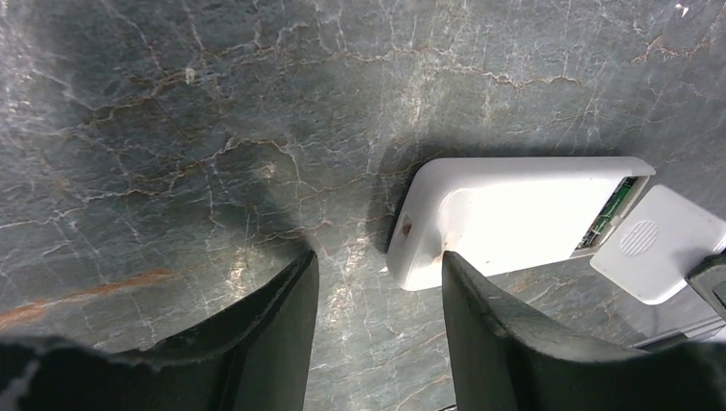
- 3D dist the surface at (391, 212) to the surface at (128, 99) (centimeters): 9
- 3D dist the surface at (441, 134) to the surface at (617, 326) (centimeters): 35
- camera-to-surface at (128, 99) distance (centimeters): 10
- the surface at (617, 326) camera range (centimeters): 38
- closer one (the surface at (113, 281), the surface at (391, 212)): surface at (113, 281)
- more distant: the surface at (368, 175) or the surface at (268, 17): surface at (368, 175)
